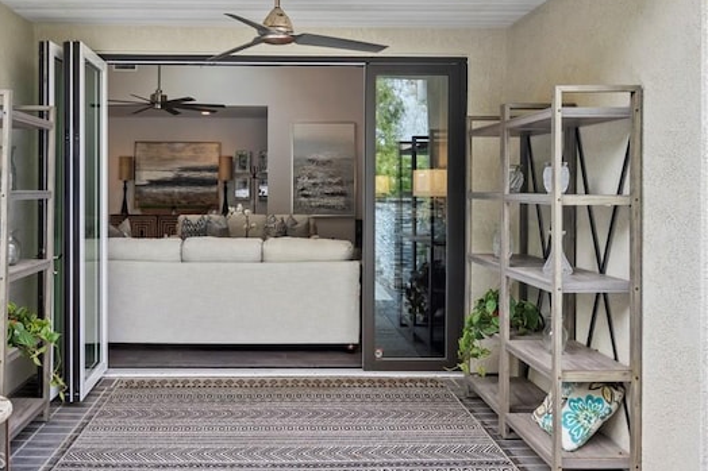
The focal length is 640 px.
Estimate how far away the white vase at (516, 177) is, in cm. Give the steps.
Endpoints: (517, 164), (516, 193)
Real size ≈ 16.6 cm
Size in pixels = √((517 − 516)² + (193 − 164)²) = 29 px
Depth = focal length × real size ÷ size in pixels = 640 × 16.6 ÷ 29 = 366.3 cm
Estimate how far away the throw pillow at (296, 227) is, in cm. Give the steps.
Endpoints: (284, 221), (311, 221)
Real size ≈ 33.1 cm
Size in pixels = 311 − 284 = 27 px
Depth = focal length × real size ÷ size in pixels = 640 × 33.1 ÷ 27 = 784.6 cm
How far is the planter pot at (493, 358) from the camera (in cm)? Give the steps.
Endpoints: (469, 362), (519, 363)
Real size ≈ 34.9 cm
Size in pixels = √((519 − 469)² + (363 − 362)²) = 50 px
Depth = focal length × real size ÷ size in pixels = 640 × 34.9 ÷ 50 = 446.7 cm
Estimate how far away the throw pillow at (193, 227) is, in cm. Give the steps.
Endpoints: (179, 227), (207, 227)
Real size ≈ 34.2 cm
Size in pixels = 207 − 179 = 28 px
Depth = focal length × real size ÷ size in pixels = 640 × 34.2 ÷ 28 = 781.7 cm
